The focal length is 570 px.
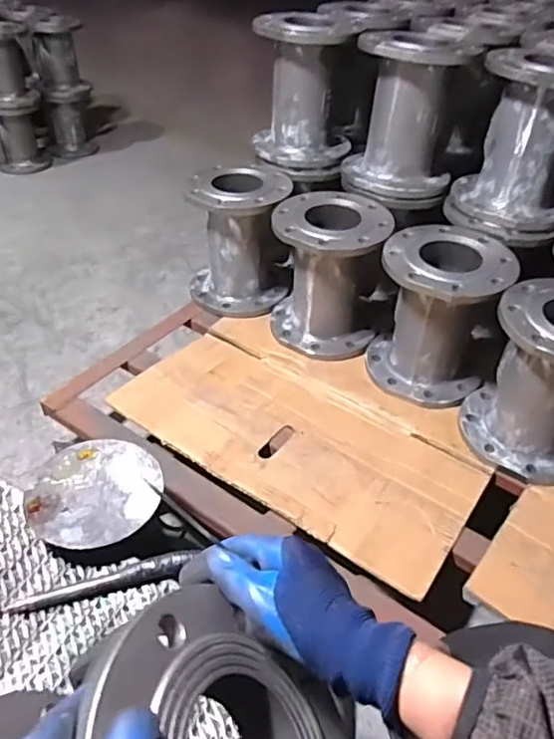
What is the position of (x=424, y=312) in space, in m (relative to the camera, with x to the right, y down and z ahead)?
(0.244, -0.095, 0.943)

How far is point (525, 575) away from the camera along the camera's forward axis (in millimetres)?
759

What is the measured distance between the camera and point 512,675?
0.322m

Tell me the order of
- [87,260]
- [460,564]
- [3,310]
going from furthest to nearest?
[87,260] → [3,310] → [460,564]

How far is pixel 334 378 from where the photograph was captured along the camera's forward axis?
106.4cm

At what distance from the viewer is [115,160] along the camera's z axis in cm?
212.7

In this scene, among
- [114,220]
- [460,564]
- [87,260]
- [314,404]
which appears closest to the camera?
[460,564]

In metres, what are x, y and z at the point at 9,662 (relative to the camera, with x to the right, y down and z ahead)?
(-0.283, 0.310, 0.604)

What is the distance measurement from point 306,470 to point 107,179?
61.34 inches

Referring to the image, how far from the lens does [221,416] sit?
3.197 feet

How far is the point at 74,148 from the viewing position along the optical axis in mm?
2150

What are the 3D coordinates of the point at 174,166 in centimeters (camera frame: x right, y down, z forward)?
(-41.3, -82.0, 231.1)

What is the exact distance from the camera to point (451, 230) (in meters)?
1.006

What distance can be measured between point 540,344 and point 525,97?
421mm

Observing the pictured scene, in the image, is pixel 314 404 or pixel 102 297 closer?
pixel 314 404

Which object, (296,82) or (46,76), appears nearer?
(296,82)

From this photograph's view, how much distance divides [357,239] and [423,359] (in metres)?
0.238

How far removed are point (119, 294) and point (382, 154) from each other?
2.443 ft

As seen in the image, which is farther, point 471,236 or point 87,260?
point 87,260

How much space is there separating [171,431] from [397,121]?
0.682 m

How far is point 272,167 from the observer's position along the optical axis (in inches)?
46.64

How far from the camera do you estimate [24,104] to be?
1.899 m

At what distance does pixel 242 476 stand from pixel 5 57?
1645 millimetres
